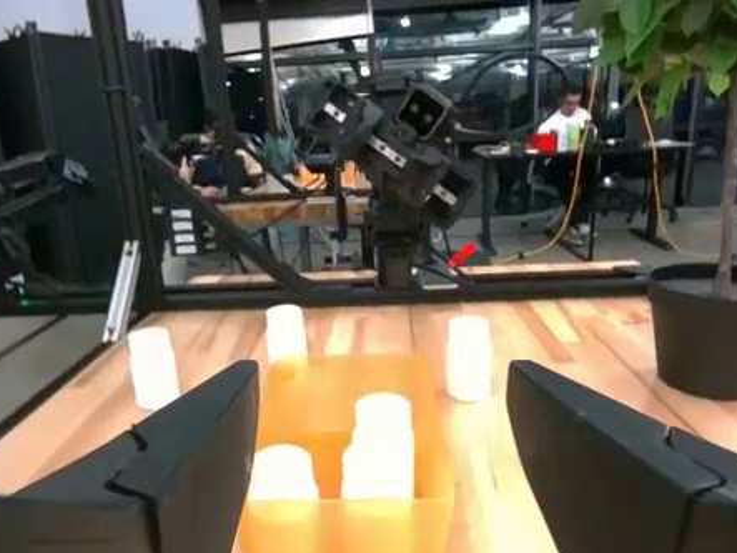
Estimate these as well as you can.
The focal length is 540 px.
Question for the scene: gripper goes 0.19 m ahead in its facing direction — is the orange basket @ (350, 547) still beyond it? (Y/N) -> N.
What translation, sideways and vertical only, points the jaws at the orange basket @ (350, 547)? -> Aiming the tool tip at the orange basket @ (350, 547) without moving forward requires 0.008 m to the left and 0.168 m down.
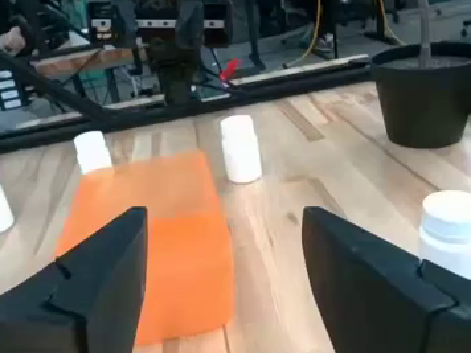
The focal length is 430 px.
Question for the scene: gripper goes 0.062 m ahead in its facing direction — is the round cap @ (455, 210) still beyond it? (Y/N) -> Y.
